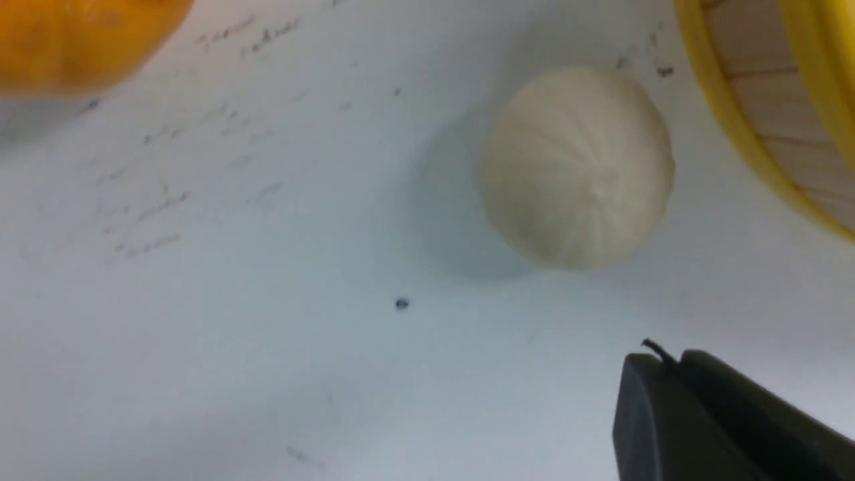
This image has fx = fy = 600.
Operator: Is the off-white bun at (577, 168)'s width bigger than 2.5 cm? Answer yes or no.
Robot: yes
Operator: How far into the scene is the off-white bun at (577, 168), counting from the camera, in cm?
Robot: 14.7 cm
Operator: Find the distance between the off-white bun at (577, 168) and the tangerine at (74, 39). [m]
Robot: 0.115 m
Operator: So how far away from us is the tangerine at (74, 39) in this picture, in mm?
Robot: 127 mm
